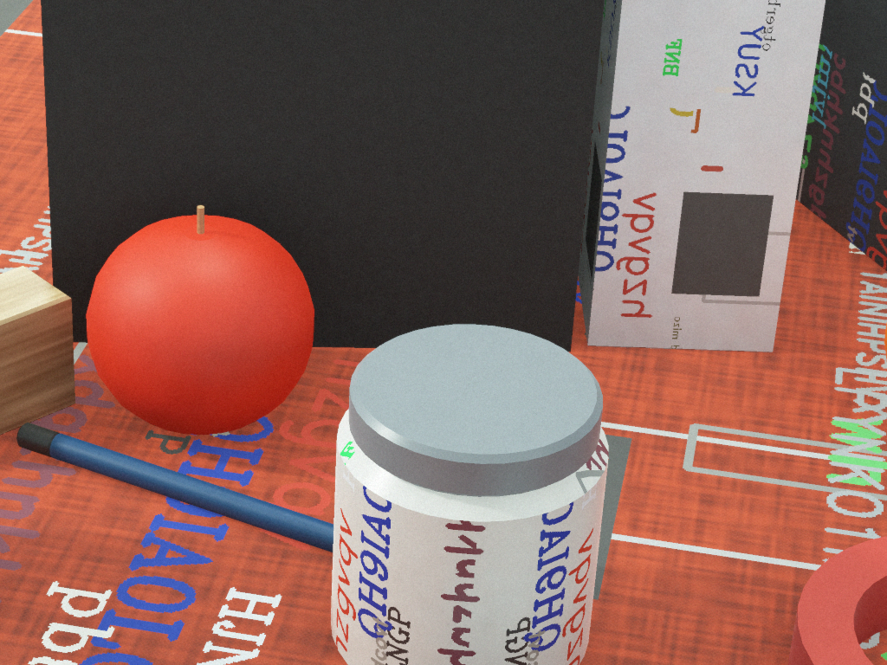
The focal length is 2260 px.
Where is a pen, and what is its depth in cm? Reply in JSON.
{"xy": [178, 486], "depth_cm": 78.1}
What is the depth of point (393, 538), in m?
0.666
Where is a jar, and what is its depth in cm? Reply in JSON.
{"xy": [468, 501], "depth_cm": 65.5}
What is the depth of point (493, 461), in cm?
64.8
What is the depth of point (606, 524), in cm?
78.8
